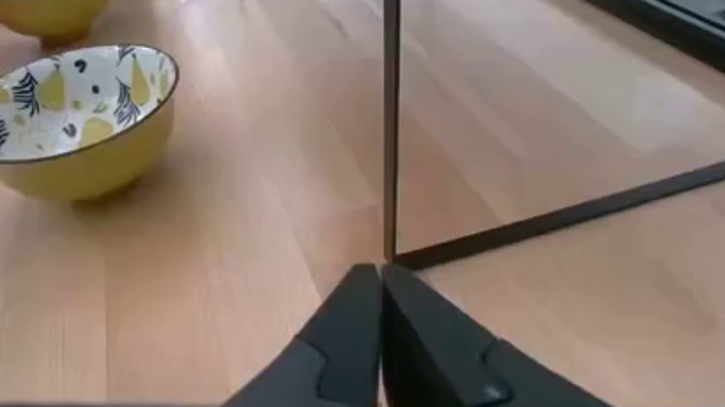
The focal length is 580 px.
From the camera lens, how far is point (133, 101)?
1.148 feet

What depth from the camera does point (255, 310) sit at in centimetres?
26.0

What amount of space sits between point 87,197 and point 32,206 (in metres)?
0.059

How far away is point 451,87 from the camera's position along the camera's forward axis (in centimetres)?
39.0

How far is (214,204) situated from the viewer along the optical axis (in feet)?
1.030

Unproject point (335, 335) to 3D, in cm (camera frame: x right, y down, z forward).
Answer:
(-0.4, 1.7, 7.5)

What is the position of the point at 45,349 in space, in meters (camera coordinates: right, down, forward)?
(-0.143, 0.066, 0.247)

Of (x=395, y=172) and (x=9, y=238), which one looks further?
(x=9, y=238)

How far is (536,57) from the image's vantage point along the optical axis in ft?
1.350

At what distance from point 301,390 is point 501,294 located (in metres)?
0.214

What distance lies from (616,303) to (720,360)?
0.042 m

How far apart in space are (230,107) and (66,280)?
0.164m

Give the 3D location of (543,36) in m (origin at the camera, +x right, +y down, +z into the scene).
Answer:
(0.133, -0.124, 0.436)

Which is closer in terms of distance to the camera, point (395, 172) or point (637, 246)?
point (395, 172)

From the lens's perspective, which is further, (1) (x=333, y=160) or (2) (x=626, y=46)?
(2) (x=626, y=46)

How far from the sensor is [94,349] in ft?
0.809

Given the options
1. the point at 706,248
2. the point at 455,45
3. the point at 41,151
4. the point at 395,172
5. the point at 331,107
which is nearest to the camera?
the point at 395,172

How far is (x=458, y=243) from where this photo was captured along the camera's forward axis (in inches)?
11.12

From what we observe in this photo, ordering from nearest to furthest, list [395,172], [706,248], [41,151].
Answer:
[395,172] < [706,248] < [41,151]

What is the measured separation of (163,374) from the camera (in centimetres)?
23.7

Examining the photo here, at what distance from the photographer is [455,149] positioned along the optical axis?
13.38 inches

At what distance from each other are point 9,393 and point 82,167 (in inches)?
4.15

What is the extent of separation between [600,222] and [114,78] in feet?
0.957
